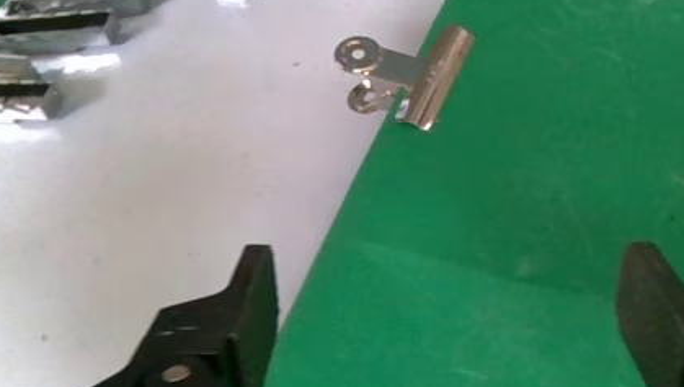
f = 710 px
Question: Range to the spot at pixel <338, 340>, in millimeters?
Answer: Looks like 278 mm.

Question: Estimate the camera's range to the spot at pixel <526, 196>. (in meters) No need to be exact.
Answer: About 0.31 m.

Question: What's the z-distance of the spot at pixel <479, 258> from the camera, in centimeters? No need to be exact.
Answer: 29 cm, roughly.

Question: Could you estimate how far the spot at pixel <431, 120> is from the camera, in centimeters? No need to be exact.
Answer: Approximately 34 cm.

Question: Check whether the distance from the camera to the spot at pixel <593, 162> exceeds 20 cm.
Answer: yes

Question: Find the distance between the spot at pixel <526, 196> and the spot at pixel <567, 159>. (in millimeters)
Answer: I'd say 29 mm.

